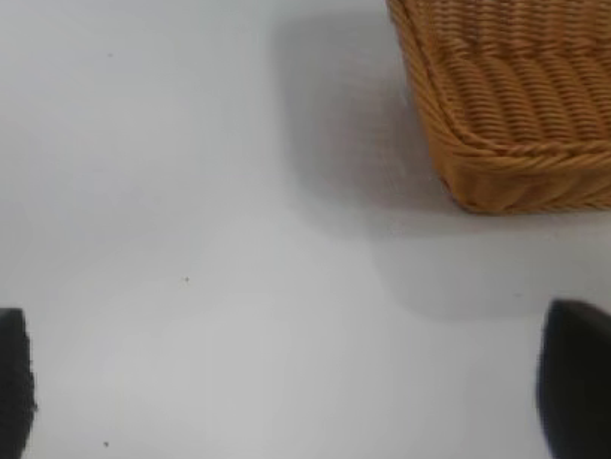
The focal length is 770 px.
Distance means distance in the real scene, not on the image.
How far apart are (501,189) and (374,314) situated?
9.4cm

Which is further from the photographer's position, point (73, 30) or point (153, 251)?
point (73, 30)

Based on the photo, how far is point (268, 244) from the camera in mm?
437

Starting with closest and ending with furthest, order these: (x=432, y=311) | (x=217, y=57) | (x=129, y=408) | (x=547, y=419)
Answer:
(x=547, y=419)
(x=129, y=408)
(x=432, y=311)
(x=217, y=57)

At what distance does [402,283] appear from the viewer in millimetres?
427

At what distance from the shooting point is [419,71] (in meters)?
0.421

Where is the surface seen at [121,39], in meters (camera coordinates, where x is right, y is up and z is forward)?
(-0.128, 0.132, 0.532)

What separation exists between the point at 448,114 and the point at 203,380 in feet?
0.592

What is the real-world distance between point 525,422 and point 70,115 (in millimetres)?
322

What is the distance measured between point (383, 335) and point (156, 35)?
274 mm

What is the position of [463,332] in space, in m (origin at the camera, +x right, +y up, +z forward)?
(0.084, -0.054, 0.412)

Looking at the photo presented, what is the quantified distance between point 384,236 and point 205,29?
0.214 meters

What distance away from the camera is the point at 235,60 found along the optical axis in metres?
0.527

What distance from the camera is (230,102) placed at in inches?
19.79

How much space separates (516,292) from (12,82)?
341 mm

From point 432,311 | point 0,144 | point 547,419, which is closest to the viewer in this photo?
point 547,419

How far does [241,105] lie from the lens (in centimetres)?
50.2

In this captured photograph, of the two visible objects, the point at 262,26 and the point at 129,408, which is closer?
the point at 129,408

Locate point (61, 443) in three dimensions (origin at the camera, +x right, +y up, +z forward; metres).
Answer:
(-0.113, -0.099, 0.363)

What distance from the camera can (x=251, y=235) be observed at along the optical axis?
440 millimetres

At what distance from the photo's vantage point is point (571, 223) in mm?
459

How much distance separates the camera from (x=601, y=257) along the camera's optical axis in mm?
446
